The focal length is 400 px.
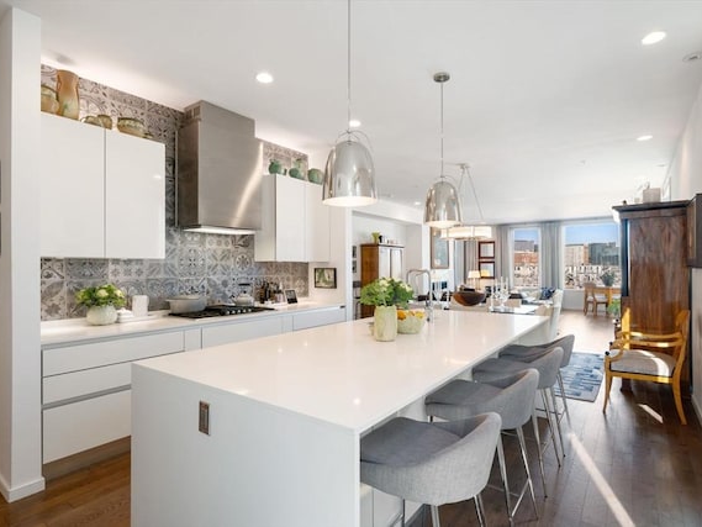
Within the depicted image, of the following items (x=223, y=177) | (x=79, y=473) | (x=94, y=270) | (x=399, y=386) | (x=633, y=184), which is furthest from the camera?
(x=633, y=184)

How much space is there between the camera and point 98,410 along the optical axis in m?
2.62

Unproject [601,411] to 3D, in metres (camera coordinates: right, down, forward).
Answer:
(2.15, 1.27, 3.44)

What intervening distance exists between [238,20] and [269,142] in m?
2.38

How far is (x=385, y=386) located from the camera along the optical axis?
1409 millimetres

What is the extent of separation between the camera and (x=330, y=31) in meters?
2.44

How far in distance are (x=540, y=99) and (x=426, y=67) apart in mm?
1208

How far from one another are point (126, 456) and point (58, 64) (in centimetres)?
278

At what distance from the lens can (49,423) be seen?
241 cm

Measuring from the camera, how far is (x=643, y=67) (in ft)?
9.36

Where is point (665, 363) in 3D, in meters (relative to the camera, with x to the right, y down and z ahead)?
(2.63, 0.83, 3.34)

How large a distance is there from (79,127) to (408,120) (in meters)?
2.70

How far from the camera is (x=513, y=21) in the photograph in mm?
2319

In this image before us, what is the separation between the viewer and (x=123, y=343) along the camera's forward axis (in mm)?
2721

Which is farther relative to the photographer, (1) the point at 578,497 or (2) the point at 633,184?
(2) the point at 633,184

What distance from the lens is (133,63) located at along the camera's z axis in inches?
112

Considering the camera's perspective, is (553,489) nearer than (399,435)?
No

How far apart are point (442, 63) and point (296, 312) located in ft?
8.48

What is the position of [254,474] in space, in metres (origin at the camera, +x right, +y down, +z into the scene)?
(-0.30, 0.67, 1.28)

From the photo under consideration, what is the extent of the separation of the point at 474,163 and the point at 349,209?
1.88 meters

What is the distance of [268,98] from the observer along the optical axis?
3452 millimetres

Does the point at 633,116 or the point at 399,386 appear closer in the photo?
the point at 399,386

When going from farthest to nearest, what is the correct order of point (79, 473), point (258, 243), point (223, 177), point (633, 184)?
point (633, 184) > point (258, 243) > point (223, 177) > point (79, 473)
